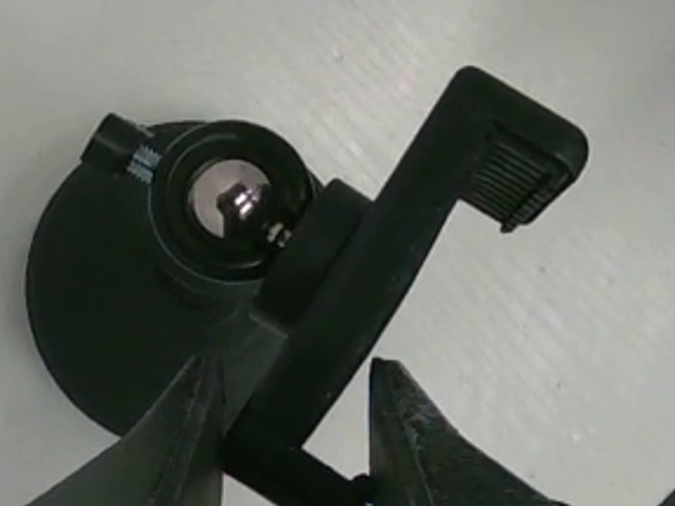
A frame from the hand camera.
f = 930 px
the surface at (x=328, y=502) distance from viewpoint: 5.2 in.
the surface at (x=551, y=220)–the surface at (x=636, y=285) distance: 1.7 in.
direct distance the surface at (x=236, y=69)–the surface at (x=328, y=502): 8.8 in.
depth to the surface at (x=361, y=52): 13.3 in.
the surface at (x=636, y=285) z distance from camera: 14.0 in.
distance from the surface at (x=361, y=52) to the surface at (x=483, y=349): 4.7 in.
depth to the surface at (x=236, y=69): 13.0 in.
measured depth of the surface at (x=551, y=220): 13.8 in.
